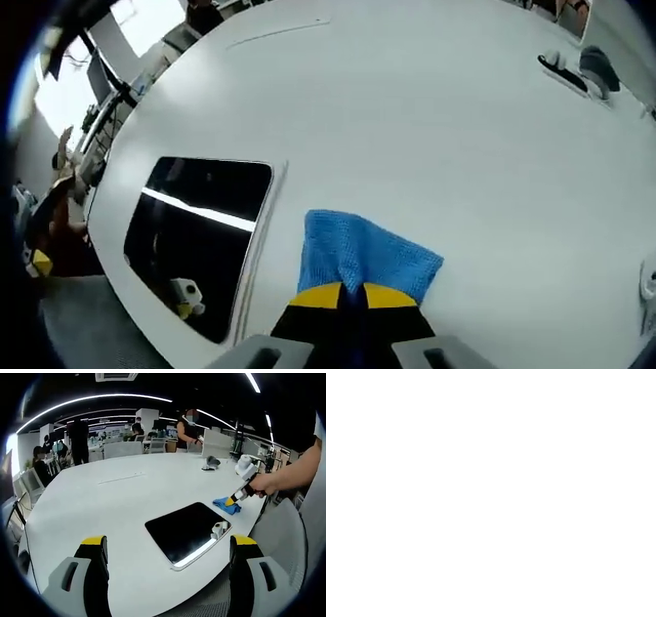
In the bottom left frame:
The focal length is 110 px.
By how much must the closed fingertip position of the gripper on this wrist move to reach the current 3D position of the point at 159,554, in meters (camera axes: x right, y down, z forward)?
(-0.016, 0.091, 0.100)

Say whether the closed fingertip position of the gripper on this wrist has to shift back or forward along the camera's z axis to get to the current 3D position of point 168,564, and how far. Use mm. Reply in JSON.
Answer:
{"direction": "forward", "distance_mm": 77}

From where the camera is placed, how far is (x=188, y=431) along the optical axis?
4.981 ft

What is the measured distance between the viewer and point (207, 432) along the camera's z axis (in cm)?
107.3

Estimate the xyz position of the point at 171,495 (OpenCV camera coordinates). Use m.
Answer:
(0.021, 0.005, 0.457)

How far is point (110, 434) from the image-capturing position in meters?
4.156

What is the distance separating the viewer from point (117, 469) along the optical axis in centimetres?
73.3

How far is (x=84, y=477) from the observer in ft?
2.046

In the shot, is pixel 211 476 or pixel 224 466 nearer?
pixel 211 476

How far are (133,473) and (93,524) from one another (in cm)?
45.3

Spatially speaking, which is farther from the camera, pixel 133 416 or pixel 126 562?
pixel 133 416

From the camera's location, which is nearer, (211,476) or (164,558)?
(164,558)

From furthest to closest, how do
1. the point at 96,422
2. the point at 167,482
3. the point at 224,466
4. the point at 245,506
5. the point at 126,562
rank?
the point at 96,422 > the point at 224,466 > the point at 167,482 > the point at 245,506 > the point at 126,562

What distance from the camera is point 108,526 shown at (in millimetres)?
281

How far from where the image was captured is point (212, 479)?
65.0cm

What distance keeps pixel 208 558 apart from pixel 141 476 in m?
0.561

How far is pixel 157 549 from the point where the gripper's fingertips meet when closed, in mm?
140

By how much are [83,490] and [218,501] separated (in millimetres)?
661

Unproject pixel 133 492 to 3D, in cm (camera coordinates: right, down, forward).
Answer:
(-15.1, -0.8, 46.7)

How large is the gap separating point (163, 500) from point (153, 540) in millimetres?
188

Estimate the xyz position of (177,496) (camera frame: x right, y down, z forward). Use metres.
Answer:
(0.044, 0.009, 0.452)

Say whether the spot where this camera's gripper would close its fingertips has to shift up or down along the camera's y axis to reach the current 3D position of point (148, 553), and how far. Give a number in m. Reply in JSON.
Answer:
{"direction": "down", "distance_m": 0.090}

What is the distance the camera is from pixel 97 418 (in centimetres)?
355.6

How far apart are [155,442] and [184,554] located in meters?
3.373

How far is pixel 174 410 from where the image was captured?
171.47 inches

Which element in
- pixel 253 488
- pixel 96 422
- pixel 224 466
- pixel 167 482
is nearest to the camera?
pixel 253 488

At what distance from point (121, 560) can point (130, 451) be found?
1263 mm
